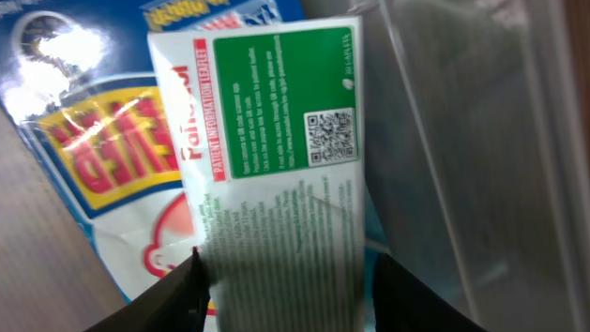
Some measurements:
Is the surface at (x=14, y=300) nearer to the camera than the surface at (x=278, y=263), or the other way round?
surface at (x=278, y=263)

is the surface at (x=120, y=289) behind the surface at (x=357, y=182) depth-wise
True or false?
True.

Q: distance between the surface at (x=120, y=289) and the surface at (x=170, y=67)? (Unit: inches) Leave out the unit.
3.6

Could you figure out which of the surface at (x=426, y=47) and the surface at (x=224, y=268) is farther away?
surface at (x=426, y=47)

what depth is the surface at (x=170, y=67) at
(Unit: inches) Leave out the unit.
2.8

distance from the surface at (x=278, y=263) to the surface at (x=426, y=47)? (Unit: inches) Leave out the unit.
4.6

